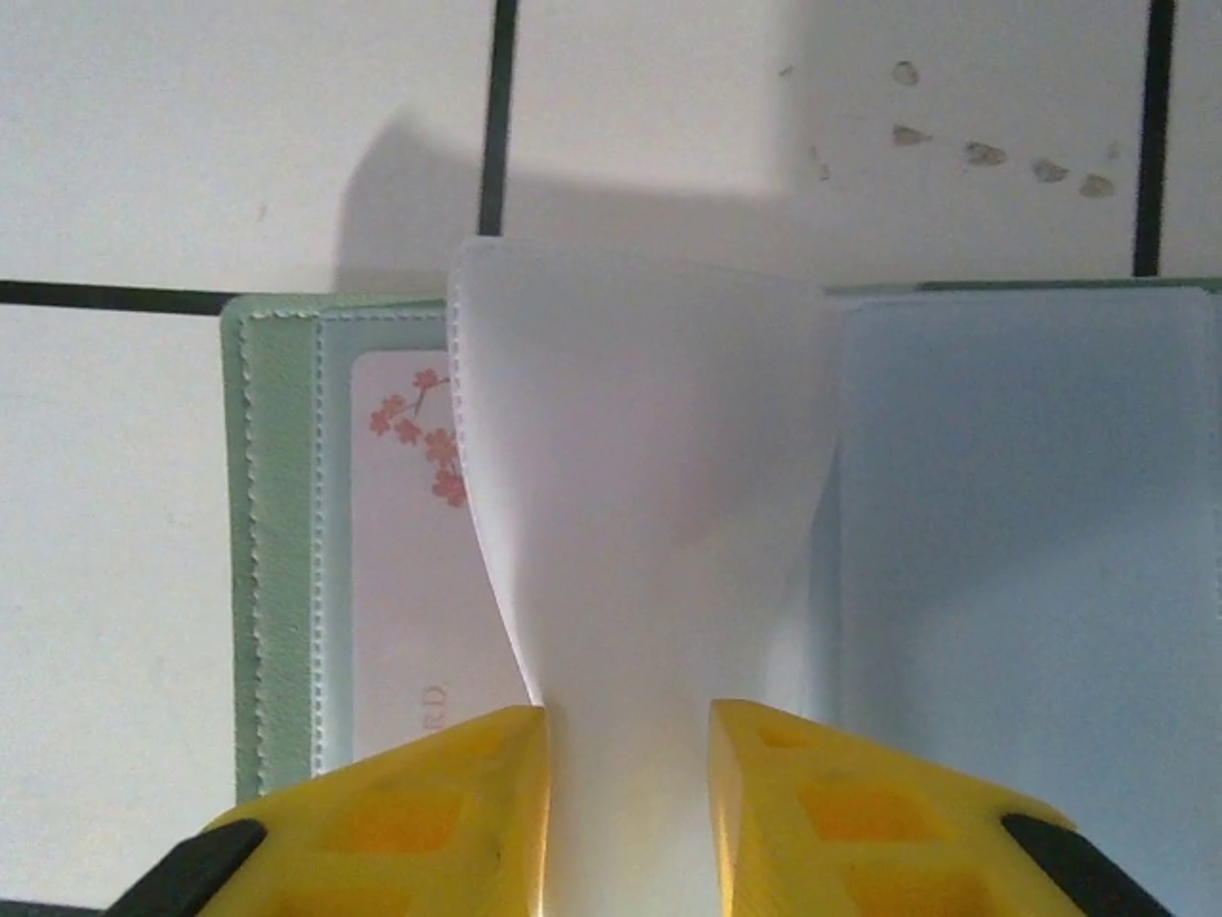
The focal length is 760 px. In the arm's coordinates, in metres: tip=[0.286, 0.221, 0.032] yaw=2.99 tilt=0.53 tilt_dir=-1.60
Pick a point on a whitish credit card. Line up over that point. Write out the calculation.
Whitish credit card: at (401, 554)
Going straight down, the gripper lands at: (630, 730)
Gap right in the image ≈ -0.034 m
Gap up in the image ≈ 0.023 m
Image right, in the arm's axes = (cos(yaw), sin(yaw)) = (cos(2.99), sin(2.99)) = (-0.989, 0.151)
Image up, in the arm's axes = (-sin(yaw), cos(yaw)) = (-0.151, -0.989)
Move = gap right × image right + gap up × image up = -0.034 × (-0.989, 0.151) + 0.023 × (-0.151, -0.989) = (0.030, -0.028) m
New position = tip + move = (0.286, 0.221) + (0.030, -0.028) = (0.316, 0.193) m
Length of the move = √(0.030² + (-0.028)²) = 0.041 m
Lined up before the move (within 0.02 m)? 0.041 ≥ 0.02, so no
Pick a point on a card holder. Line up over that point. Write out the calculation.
Card holder: at (1032, 535)
Going straight down, the gripper lands at: (630, 730)
Gap right in the image ≈ 0.059 m
Gap up in the image ≈ 0.025 m
Image right, in the arm's axes = (cos(yaw), sin(yaw)) = (cos(2.99), sin(2.99)) = (-0.989, 0.151)
Image up, in the arm's axes = (-sin(yaw), cos(yaw)) = (-0.151, -0.989)
Move = gap right × image right + gap up × image up = 0.059 × (-0.989, 0.151) + 0.025 × (-0.151, -0.989) = (-0.062, -0.016) m
New position = tip + move = (0.286, 0.221) + (-0.062, -0.016) = (0.224, 0.205) m
Length of the move = √((-0.062)² + (-0.016)²) = 0.064 m
Lined up before the move (within 0.02 m)? 0.064 ≥ 0.02, so no
